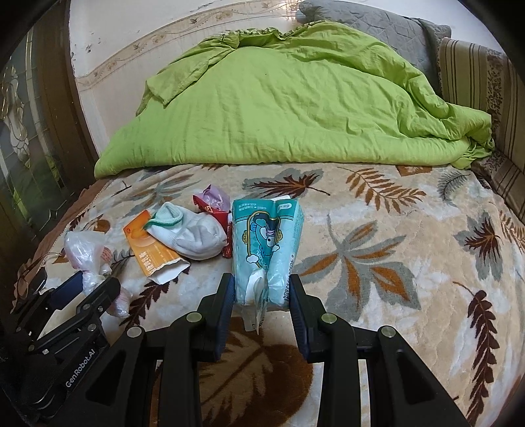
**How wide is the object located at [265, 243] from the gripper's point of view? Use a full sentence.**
The object located at [265, 243] is approximately 0.037 m in width.

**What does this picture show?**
A black robotic gripper holds a teal and white plastic wrapper over a leaf-patterned bed sheet, with other crumpled packaging to the left and a bright green cover behind.

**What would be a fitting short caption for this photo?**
Gripper picking up crumpled packaging

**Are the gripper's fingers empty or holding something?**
They are holding something.

